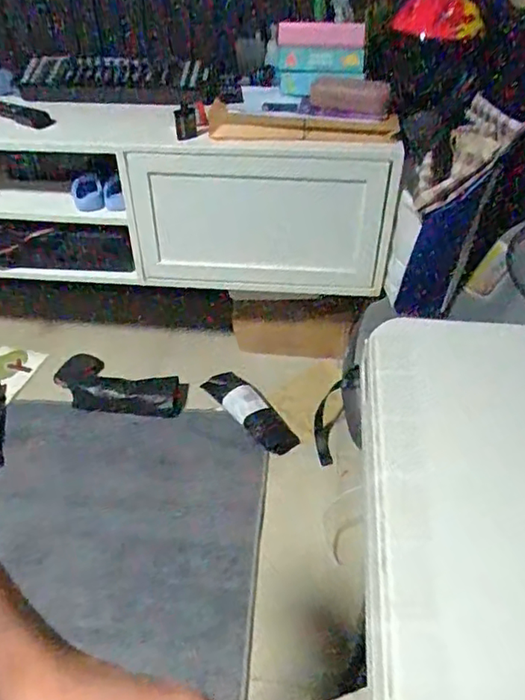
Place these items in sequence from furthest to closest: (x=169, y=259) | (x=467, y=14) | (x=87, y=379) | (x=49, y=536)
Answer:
1. (x=87, y=379)
2. (x=169, y=259)
3. (x=49, y=536)
4. (x=467, y=14)

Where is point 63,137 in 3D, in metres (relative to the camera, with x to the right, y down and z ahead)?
(-0.414, -0.442, 1.151)

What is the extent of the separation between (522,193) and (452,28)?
1.145ft

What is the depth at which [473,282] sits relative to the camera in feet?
4.19

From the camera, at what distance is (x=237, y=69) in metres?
1.30

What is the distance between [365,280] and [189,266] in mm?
419

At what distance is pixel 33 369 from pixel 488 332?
137.1 centimetres

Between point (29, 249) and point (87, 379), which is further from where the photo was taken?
point (87, 379)

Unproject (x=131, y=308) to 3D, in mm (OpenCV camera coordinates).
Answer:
(-390, -122, 1647)

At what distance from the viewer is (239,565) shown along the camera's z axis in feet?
3.61

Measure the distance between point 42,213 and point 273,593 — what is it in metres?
1.00

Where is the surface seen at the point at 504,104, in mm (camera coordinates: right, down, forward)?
(480, -487, 1099)

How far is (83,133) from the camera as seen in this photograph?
3.827ft

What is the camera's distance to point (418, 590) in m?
0.33

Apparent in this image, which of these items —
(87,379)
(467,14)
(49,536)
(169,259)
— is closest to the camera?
(467,14)

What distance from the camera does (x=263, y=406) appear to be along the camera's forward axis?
141.4 centimetres

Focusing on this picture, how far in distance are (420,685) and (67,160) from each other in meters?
1.19

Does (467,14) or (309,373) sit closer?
(467,14)

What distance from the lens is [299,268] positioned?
129.3 centimetres

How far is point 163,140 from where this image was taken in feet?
3.71

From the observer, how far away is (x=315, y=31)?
1.19m

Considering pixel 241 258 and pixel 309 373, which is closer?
pixel 241 258

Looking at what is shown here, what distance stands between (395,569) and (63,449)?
45.11 inches
